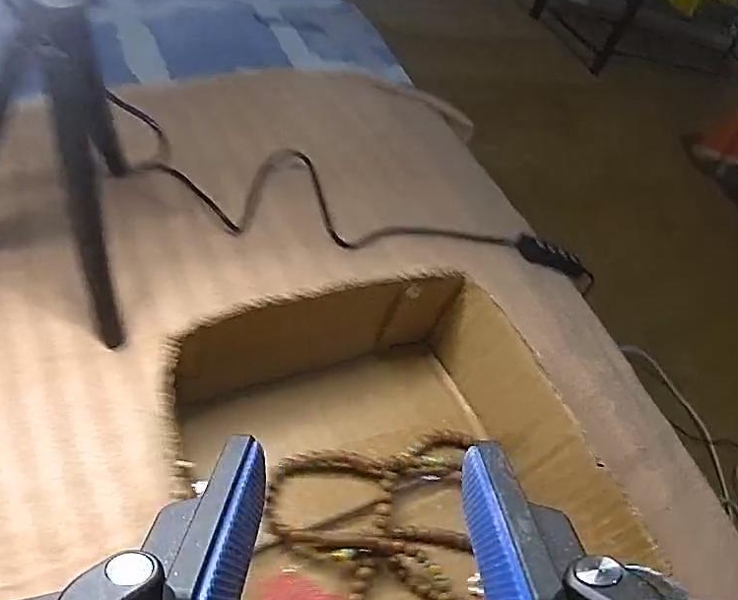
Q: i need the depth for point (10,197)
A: 34.0 centimeters.
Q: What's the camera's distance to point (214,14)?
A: 57.3 centimeters.
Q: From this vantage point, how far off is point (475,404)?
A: 33.2 centimeters.
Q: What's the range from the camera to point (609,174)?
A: 125.5 centimeters.
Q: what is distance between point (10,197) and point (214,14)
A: 33.7 centimeters.
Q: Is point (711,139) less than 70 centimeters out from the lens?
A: No.
